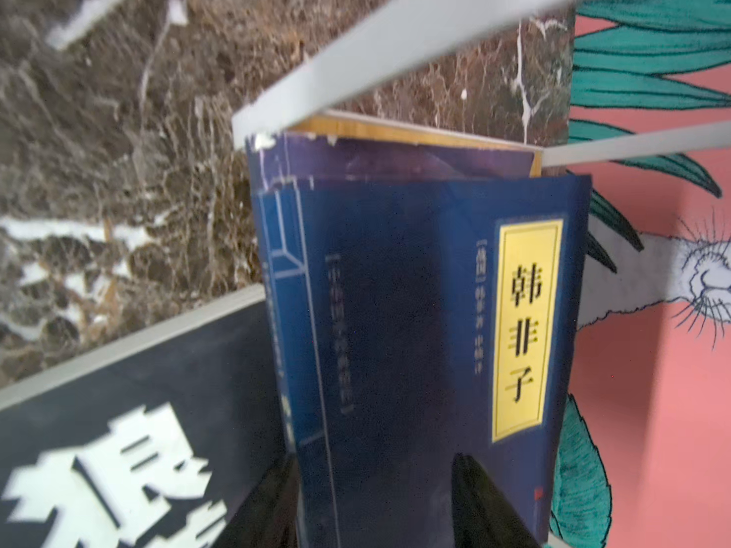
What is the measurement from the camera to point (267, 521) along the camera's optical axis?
6.7cm

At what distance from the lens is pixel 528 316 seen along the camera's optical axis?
143 millimetres

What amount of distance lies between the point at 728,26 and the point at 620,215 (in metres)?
0.143

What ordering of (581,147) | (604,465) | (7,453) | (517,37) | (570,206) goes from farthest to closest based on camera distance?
(604,465), (517,37), (581,147), (570,206), (7,453)

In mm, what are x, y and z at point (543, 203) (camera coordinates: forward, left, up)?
(134, -72, 26)

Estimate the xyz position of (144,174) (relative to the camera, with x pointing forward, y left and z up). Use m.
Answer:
(0.126, 0.081, 0.034)

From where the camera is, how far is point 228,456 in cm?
13.6

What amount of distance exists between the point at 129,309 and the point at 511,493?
18.6cm

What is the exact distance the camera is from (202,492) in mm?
132

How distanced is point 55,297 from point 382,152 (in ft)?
0.400

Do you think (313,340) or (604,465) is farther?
(604,465)

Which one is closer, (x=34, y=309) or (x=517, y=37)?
(x=34, y=309)

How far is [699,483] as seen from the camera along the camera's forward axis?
12.01 inches

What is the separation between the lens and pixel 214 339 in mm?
126

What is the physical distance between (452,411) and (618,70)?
350 mm

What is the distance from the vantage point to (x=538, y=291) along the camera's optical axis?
5.59 inches

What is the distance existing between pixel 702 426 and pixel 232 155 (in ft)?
1.434

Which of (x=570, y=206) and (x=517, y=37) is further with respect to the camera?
(x=517, y=37)

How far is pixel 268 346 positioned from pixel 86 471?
0.067 m

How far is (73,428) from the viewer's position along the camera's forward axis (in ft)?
0.344

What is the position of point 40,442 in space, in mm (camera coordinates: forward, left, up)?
(101, 98, -48)

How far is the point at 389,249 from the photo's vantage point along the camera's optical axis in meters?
0.108

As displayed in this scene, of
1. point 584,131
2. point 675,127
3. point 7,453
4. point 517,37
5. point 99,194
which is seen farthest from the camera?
point 584,131
